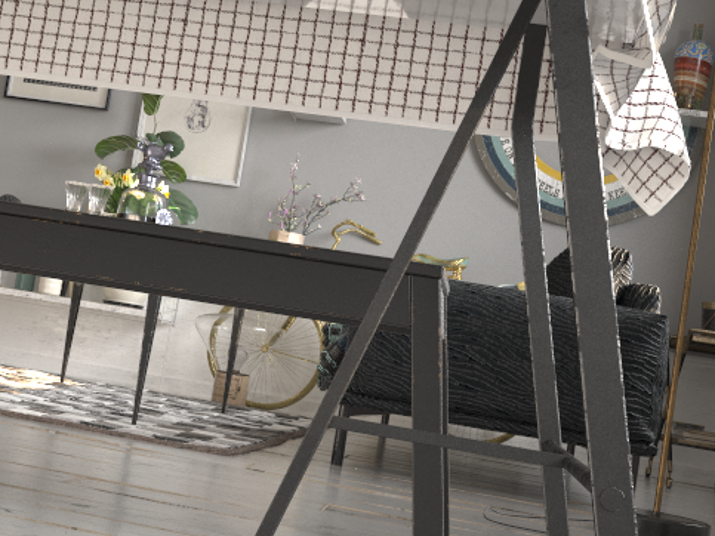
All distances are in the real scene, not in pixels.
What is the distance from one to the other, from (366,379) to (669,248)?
9.98 feet

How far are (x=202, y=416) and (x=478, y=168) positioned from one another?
237 centimetres

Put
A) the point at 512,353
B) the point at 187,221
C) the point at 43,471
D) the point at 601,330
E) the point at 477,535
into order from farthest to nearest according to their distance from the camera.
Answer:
1. the point at 187,221
2. the point at 512,353
3. the point at 477,535
4. the point at 43,471
5. the point at 601,330

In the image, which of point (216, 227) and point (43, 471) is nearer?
point (43, 471)

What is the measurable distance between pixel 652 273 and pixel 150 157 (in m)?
3.17

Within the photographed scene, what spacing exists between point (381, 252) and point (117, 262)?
4.75 meters

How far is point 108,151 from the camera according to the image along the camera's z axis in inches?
258

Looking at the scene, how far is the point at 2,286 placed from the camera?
6.74 metres

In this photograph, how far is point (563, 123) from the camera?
87 cm

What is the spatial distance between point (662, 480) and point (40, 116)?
14.6 ft

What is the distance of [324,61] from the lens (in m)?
1.67

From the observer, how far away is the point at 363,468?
155 inches

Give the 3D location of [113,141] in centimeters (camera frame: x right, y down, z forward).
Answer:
(-123, -64, 653)

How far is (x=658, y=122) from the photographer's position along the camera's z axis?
1586 mm

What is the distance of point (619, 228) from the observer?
649 cm

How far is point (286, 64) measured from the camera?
1.68 metres

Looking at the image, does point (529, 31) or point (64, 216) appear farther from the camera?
point (64, 216)

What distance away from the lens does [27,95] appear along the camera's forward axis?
22.3ft

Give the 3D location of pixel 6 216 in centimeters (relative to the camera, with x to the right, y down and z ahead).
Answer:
(-51, -7, 189)

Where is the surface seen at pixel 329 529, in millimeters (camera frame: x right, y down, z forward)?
(-52, 474, 2392)

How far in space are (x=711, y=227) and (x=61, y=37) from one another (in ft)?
17.0

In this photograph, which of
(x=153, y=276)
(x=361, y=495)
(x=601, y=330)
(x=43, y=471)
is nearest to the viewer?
(x=601, y=330)

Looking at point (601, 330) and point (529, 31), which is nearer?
point (601, 330)
